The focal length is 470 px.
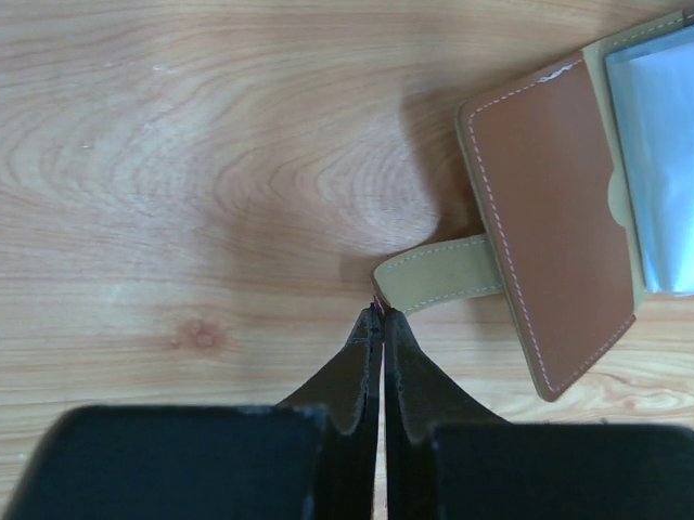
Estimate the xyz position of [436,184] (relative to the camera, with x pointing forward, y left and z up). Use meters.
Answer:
(0.157, -0.030, 0.025)

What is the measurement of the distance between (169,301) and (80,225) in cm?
3.3

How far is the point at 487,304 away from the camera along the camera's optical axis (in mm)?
173

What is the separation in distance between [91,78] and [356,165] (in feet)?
0.249

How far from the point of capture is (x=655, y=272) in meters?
0.166

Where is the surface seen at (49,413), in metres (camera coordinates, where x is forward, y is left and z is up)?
(0.152, 0.092, -0.048)

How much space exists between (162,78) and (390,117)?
2.62 inches

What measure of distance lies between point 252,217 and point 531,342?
97 mm

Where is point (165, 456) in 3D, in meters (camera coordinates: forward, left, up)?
(0.032, 0.012, -0.013)

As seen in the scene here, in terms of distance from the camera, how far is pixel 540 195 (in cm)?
14.0

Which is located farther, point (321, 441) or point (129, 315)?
point (129, 315)

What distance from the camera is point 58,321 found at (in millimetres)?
145

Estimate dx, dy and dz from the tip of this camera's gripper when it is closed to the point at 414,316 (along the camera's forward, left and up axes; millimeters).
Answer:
(19, -13, -2)

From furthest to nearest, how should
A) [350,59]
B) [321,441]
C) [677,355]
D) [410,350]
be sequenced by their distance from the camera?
1. [677,355]
2. [350,59]
3. [410,350]
4. [321,441]

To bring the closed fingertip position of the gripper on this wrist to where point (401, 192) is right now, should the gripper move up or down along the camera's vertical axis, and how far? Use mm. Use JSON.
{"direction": "up", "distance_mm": 41}

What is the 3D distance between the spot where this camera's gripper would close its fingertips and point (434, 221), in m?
0.039

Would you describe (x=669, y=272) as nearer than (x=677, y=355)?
Yes

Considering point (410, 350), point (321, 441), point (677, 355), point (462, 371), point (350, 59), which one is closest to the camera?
point (321, 441)

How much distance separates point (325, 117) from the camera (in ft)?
0.475

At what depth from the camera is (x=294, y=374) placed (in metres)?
0.165

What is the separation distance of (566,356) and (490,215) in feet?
0.192

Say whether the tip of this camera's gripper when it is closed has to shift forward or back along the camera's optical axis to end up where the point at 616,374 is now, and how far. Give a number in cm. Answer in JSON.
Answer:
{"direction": "forward", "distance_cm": 4.6}

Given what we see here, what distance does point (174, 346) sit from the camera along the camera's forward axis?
0.154 meters

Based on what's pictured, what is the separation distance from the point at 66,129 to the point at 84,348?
6.4cm

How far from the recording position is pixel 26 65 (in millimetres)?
128

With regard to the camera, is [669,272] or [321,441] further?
[669,272]

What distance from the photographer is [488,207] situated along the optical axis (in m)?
0.133
